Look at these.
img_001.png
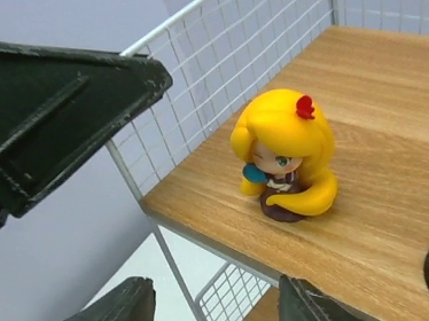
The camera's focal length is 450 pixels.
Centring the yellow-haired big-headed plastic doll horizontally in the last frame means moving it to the left.
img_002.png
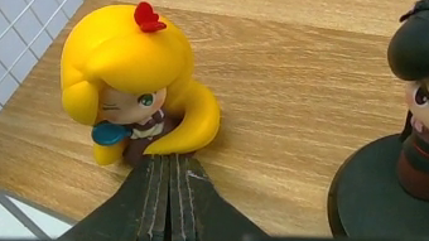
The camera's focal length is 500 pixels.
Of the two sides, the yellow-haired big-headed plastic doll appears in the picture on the left.
